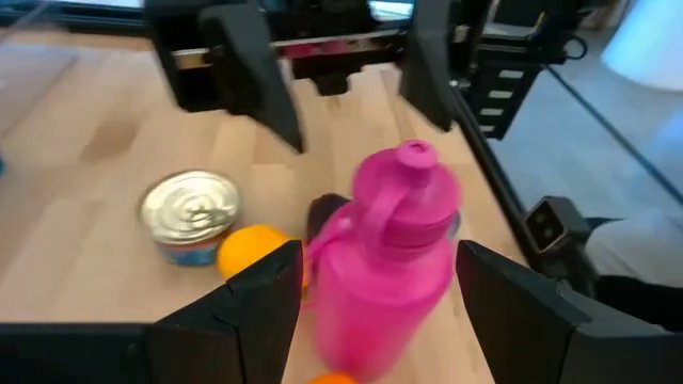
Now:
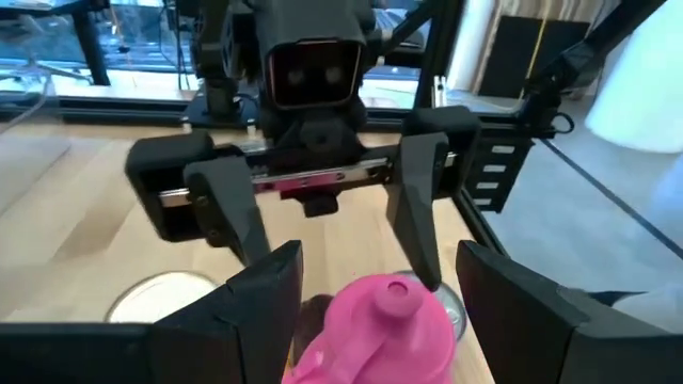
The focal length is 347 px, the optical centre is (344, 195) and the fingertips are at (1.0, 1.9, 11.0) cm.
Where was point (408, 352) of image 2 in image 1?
[422, 202]
